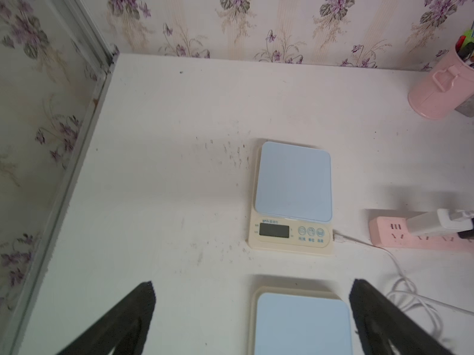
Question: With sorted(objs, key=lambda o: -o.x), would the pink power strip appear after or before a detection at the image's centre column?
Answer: Before

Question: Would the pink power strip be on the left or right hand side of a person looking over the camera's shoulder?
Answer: Right

